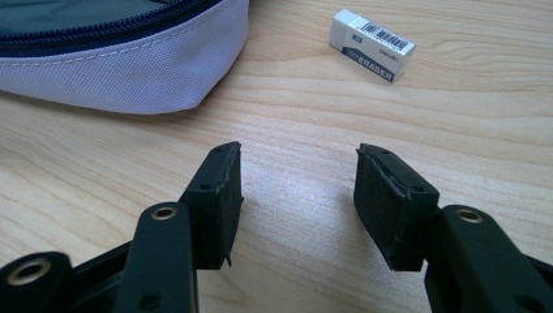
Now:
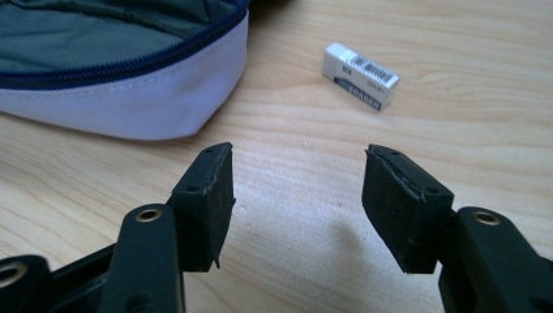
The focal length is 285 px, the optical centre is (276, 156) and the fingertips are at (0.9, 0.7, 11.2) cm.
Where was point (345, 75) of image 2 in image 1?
[355, 44]
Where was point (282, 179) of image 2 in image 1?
[290, 155]
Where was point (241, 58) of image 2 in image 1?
[243, 27]
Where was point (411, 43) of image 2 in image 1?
[424, 11]
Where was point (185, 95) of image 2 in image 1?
[184, 64]
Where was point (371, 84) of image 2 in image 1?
[383, 52]
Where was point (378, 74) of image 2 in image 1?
[392, 42]
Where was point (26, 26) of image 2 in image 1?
out of view
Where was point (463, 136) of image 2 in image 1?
[482, 107]
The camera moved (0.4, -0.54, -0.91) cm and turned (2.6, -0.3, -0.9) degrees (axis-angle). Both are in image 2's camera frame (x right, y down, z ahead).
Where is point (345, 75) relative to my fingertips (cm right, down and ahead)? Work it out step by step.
Same point in image 1: (355, 44)
Lens distortion: small
Without the rotation = (355, 44) rotated by (-2.6, 0.3, 0.9) degrees = (357, 60)
Shift in y = 60 - 75 = -15 px
Pixels from centre = 60 - 156 = -96 px
Depth = (focal length * move down - pixels from centre * move ahead) / shift = (285 * (-0.54) - (-96) * (-0.91)) / (-15) = (-153.9 - 87.36) / (-15) = -241.26 / (-15) = 16.1 cm
Right of the camera = (x - centre x) * depth / focal length = (345 - 276) * 16.1 / 285 = 3.9 cm
Down from the camera = (y - centre y) * depth / focal length = (75 - 156) * 16.1 / 285 = -4.6 cm
Offset = (right, down, depth) - fingertips = (3.9, -4.6, 16.1) - (0.9, 0.7, 11.2) = (3.0, -5.3, 4.9) cm
Between the fingers? no
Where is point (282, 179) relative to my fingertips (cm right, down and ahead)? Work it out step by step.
Same point in image 1: (290, 155)
Lens distortion: small
Without the rotation = (290, 155) rotated by (-2.6, 0.3, 0.9) degrees = (291, 168)
Shift in y = 168 - 179 = -11 px
Pixels from centre = 168 - 156 = 12 px
Depth = (focal length * move down - pixels from centre * move ahead) / shift = (285 * (-0.54) - 12 * (-0.91)) / (-11) = (-153.9 - (-10.92)) / (-11) = -142.98 / (-11) = 13.0 cm
Right of the camera = (x - centre x) * depth / focal length = (282 - 276) * 13.0 / 285 = 0.3 cm
Down from the camera = (y - centre y) * depth / focal length = (179 - 156) * 13.0 / 285 = 1.0 cm
Offset = (right, down, depth) - fingertips = (0.3, 1.0, 13.0) - (0.9, 0.7, 11.2) = (-0.6, 0.3, 1.8) cm
Between the fingers? no
